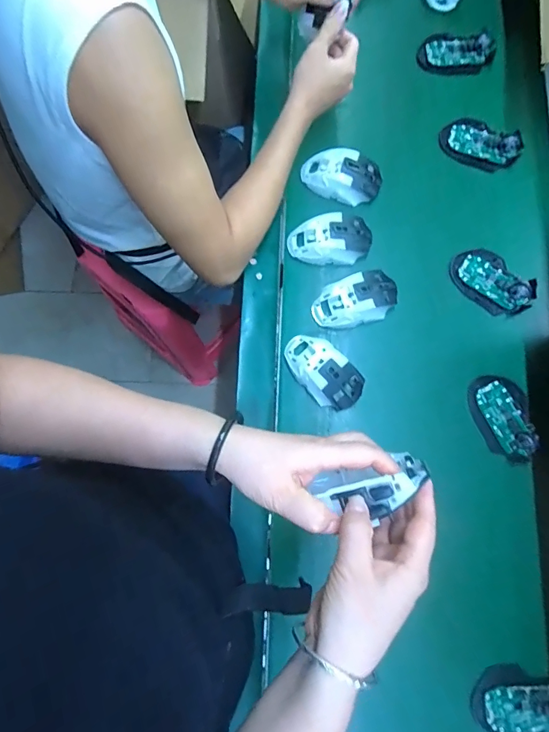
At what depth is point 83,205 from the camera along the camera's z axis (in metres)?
0.56

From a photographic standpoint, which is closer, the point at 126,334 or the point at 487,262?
the point at 487,262

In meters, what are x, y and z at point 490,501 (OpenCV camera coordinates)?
(0.281, 0.175, 0.537)

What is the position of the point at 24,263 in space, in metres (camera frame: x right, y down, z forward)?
(-0.852, -0.350, 1.415)

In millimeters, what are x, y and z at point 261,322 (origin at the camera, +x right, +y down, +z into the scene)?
(-18, -61, 584)

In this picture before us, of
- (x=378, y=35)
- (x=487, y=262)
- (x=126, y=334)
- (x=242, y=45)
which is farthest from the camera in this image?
(x=126, y=334)

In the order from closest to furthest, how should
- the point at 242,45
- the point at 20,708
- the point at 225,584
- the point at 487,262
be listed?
the point at 20,708
the point at 225,584
the point at 487,262
the point at 242,45

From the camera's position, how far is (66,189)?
0.53 metres

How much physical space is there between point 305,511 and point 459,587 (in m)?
0.36

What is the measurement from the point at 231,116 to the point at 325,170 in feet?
1.31

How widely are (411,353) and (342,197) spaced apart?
0.25 metres

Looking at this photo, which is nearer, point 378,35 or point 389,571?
point 389,571

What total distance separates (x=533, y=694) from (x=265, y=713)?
0.40 m

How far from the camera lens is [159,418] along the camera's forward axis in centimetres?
32.1

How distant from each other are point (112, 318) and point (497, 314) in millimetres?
1226

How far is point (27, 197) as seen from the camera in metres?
1.52

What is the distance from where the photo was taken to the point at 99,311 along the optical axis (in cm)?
142.9

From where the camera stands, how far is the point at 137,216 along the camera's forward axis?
58.1 centimetres

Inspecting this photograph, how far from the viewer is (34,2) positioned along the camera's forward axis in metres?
0.34

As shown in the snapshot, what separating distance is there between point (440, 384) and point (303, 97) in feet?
1.40

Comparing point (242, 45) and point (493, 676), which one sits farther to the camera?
point (242, 45)

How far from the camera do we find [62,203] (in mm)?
558

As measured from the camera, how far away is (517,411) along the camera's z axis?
1.767 feet
